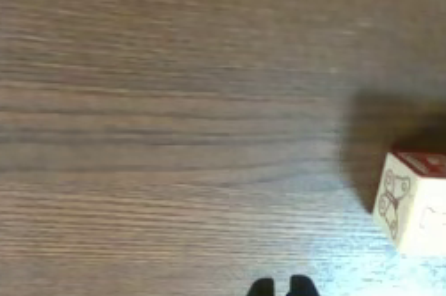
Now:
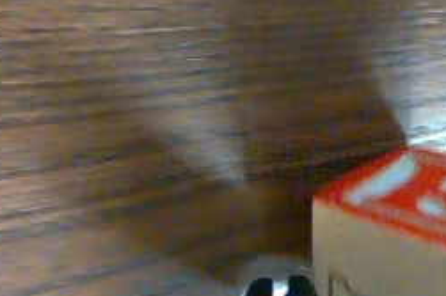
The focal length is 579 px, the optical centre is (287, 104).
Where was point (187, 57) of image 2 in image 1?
[297, 82]
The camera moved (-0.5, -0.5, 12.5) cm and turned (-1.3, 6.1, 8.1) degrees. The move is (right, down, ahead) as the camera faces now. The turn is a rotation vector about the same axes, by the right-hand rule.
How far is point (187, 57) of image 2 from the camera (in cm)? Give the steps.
In image 1: (297, 82)
Lens distortion: small
With the camera's turn undone = (297, 82) rotated by (1.3, -6.1, -8.1) degrees = (231, 72)
Disparity in x = 231 - 187 = 44 px
Pixels from centre = 231 - 287 = -56 px
Depth = (focal length * move right - pixels from centre * move ahead) / disparity = (579 * (-0.5) - (-56) * 12.5) / 44 = (-289.5 - (-700)) / 44 = 410.5 / 44 = 9.3 cm
